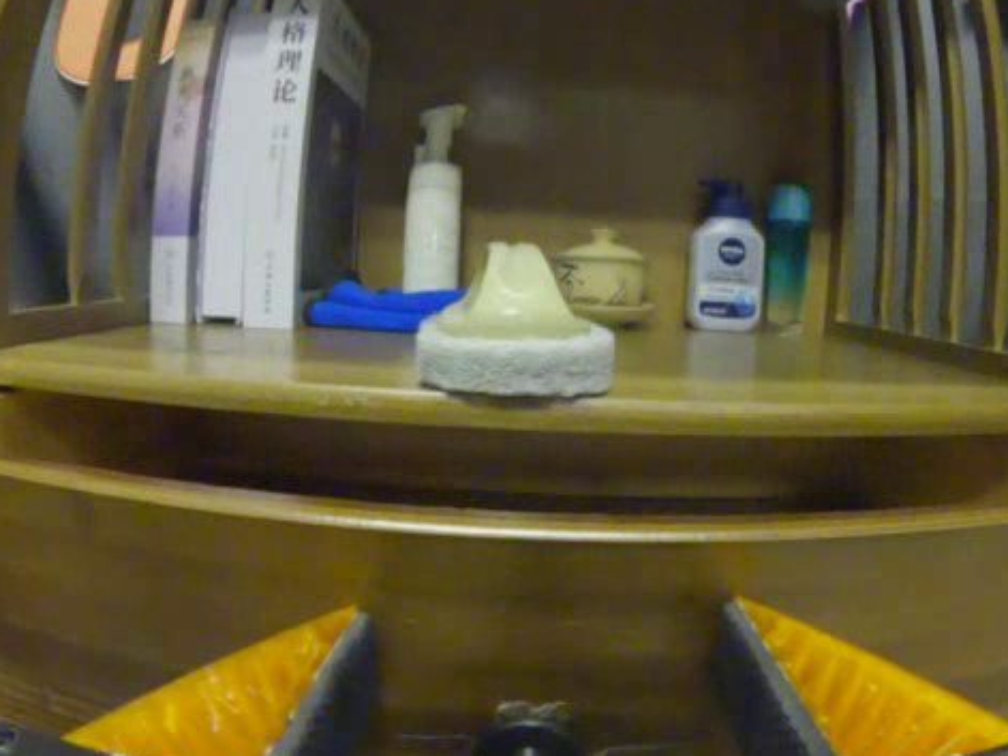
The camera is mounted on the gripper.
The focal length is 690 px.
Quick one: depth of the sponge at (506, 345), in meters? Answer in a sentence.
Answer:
The distance from the camera to the sponge at (506, 345) is 0.23 meters.
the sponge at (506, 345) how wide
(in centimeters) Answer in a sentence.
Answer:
For the sponge at (506, 345), the width is 6 centimeters.
